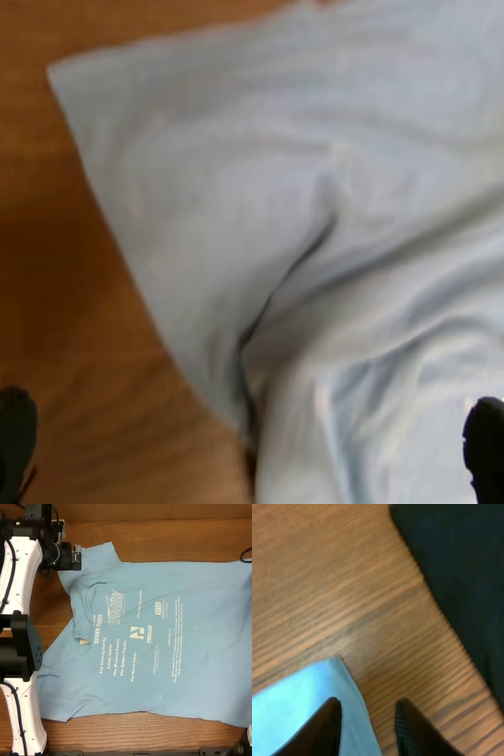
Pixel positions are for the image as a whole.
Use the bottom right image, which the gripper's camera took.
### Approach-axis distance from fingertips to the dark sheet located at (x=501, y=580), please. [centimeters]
That'd be 10.5 centimeters.

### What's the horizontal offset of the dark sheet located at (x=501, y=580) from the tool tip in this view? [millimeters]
101 millimeters right or so.

